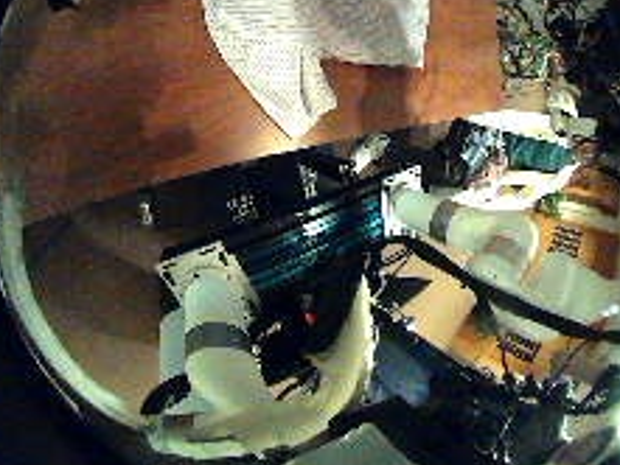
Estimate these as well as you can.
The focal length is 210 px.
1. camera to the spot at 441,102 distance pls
35.0 centimeters
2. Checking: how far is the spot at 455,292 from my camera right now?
287.3 centimeters
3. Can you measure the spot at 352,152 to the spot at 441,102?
75.8 centimeters
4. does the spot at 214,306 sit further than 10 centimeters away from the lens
yes
